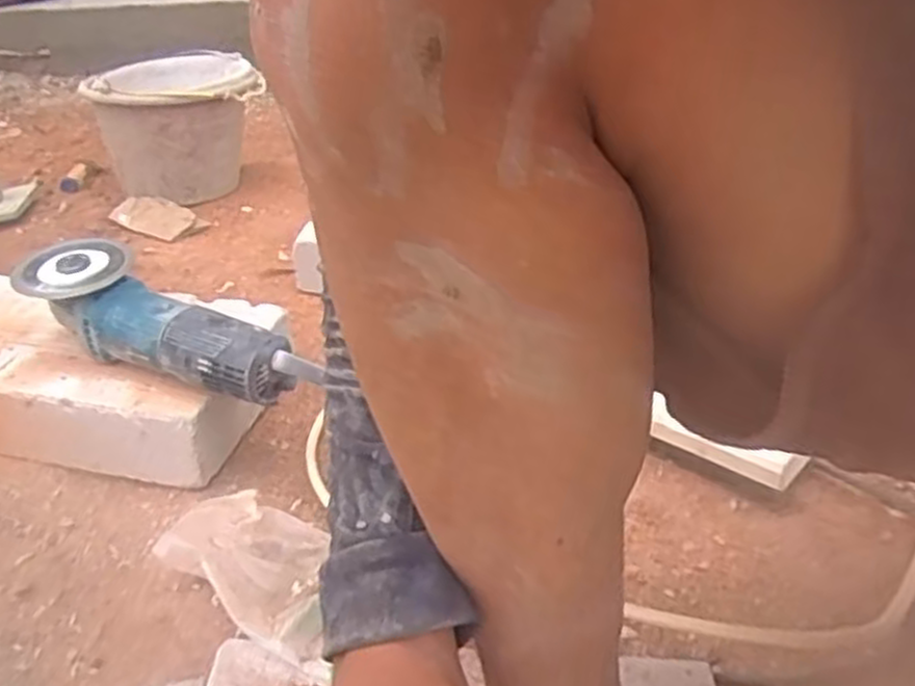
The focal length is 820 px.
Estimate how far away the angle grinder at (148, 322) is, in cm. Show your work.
Endpoints: (30, 259), (280, 397)
Physical span ≈ 24.1 cm
Apparent span = √((280 - 30)² + (397 - 259)²) = 286 px
Distance from the camera = focal length × physical span / apparent span = 820 × 24.1 / 286 = 69.1 cm
